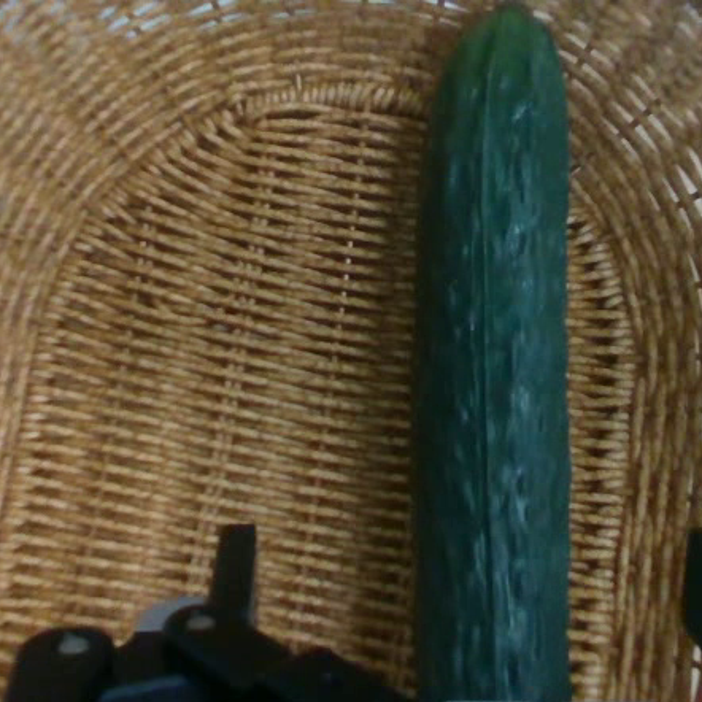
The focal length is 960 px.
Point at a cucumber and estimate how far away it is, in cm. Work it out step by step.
Pixel: (489, 428)
Edges: (415, 355), (566, 355)
Apparent size = 566 - 415 = 151 px
Real size ~ 3.6 cm
Depth = focal length * real size / apparent size = 960 * 3.6 / 151 = 22.9 cm
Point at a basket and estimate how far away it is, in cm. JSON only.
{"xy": [105, 231], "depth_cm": 28.3}
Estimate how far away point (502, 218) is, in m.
0.23
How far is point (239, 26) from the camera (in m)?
0.28
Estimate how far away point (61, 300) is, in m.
0.28
